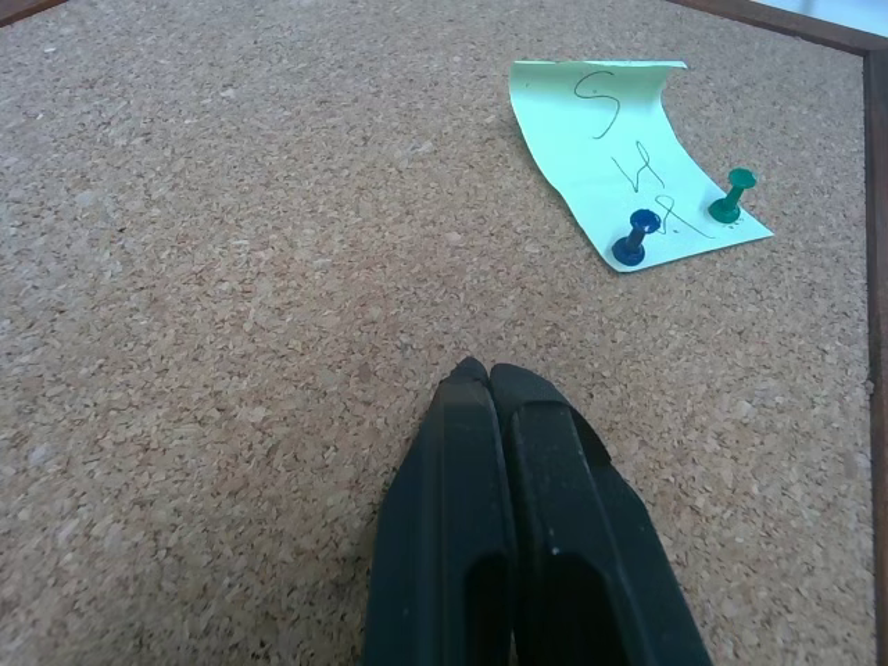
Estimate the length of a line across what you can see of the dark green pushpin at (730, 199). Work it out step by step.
True size ~ 1.4 cm
Edges: (720, 220), (746, 168)
Apparent size = sqrt((746 - 720)**2 + (220 - 168)**2) = 58 px
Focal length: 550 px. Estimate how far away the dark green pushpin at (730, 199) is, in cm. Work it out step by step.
Distance = focal length * true size / apparent size = 550 * 1.4 / 58 = 13.3 cm
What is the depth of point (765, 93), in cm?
19.1
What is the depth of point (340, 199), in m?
0.136
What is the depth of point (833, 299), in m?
0.132
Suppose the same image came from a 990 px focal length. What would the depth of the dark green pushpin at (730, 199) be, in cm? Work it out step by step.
Distance = focal length * true size / apparent size = 990 * 1.4 / 58 = 23.9 cm
